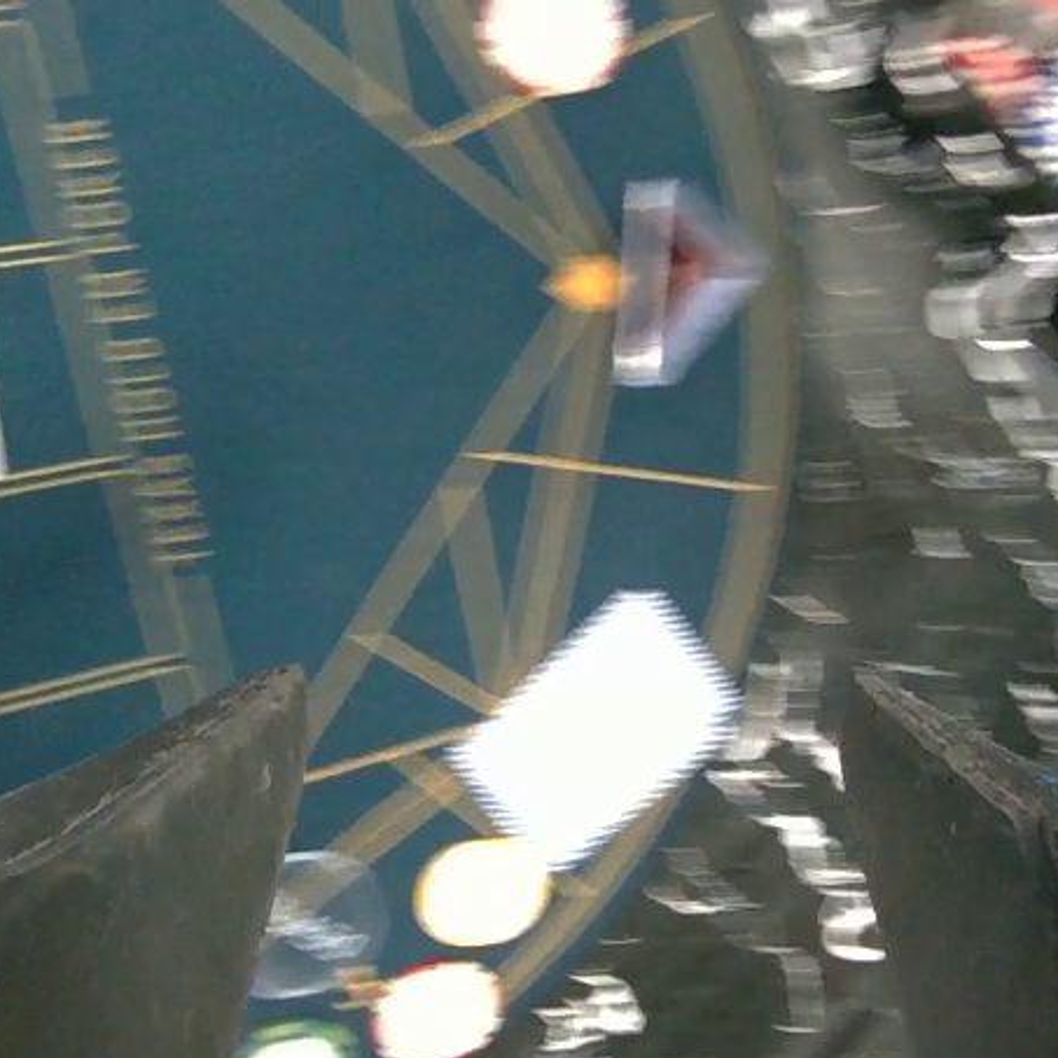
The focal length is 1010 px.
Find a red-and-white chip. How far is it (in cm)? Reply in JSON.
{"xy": [571, 47], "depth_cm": 34.0}
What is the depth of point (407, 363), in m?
0.334
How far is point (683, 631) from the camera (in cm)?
38.7
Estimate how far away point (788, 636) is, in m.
0.411
